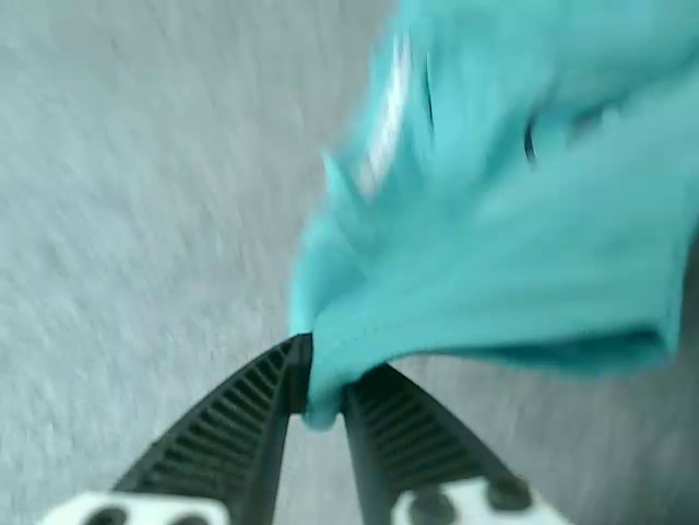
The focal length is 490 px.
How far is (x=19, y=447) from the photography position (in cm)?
36.8

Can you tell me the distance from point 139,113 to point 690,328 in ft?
1.226

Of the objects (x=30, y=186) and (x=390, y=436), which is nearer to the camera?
(x=390, y=436)

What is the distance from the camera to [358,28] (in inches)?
12.40

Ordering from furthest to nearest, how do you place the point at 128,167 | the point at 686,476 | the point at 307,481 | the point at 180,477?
1. the point at 128,167
2. the point at 307,481
3. the point at 686,476
4. the point at 180,477

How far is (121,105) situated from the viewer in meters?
0.363

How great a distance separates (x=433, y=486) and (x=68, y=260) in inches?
14.35

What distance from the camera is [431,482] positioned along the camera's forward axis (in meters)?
0.082

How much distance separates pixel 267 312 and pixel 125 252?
118 mm

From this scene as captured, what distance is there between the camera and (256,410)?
0.333 feet

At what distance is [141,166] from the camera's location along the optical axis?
354 millimetres

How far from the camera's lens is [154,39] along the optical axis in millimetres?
360

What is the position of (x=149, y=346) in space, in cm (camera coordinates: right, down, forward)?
(-13.8, 5.7, 34.4)

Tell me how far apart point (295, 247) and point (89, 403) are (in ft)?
0.621

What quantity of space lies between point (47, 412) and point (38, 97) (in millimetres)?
240

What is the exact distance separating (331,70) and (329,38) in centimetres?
2.1

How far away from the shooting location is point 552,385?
0.273 meters

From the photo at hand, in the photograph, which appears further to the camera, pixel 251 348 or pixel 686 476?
pixel 251 348

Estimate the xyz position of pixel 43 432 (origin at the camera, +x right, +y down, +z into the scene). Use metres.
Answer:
(-0.224, 0.124, 0.363)

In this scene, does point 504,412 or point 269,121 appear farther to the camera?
point 269,121

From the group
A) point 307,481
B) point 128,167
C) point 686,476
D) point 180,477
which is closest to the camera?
point 180,477

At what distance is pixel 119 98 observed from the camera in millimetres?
364

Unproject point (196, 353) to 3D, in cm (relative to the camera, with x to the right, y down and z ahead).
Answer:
(-10.2, 6.1, 33.4)
